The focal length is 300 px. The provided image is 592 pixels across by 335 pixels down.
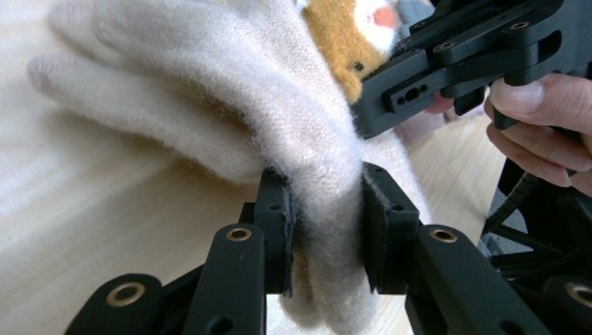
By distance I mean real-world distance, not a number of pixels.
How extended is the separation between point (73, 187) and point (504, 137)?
0.220 meters

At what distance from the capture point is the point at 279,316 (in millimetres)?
153

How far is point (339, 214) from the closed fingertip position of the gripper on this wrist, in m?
0.028

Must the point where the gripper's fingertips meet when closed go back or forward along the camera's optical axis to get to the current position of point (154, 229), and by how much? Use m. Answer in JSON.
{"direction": "forward", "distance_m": 0.023}

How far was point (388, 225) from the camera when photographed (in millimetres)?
73

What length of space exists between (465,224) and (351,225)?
8.98 inches

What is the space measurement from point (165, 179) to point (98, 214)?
3.1 centimetres

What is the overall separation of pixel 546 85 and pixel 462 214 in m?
0.175

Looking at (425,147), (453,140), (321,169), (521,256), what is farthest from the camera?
(521,256)

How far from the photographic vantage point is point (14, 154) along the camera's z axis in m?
0.119

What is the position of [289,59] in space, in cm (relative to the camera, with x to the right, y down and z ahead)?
(-0.2, -3.2, 8.9)

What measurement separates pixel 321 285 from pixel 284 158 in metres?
0.041

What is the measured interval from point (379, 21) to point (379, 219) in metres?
0.081

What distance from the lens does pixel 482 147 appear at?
1.107 feet

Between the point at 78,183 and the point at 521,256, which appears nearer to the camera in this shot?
the point at 78,183

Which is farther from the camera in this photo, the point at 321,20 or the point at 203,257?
the point at 203,257

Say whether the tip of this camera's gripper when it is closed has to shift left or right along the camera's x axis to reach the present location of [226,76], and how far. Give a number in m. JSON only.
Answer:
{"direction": "left", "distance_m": 0.029}

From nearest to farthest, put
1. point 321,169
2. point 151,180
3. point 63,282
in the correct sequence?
point 321,169, point 63,282, point 151,180

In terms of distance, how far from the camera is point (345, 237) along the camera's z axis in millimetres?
88

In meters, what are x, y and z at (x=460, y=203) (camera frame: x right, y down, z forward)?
(0.149, 0.032, 0.275)

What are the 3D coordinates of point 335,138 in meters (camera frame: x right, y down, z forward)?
(0.011, -0.008, 0.088)

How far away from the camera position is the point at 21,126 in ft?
0.405

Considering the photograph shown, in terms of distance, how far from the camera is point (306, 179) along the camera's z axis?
0.086 meters

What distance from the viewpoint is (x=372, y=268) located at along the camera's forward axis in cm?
8.3

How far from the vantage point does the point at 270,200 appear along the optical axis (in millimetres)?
81

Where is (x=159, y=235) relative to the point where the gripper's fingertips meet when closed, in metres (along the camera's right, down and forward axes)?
(-0.071, 0.023, 0.024)

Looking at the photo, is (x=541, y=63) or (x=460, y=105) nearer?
(x=541, y=63)
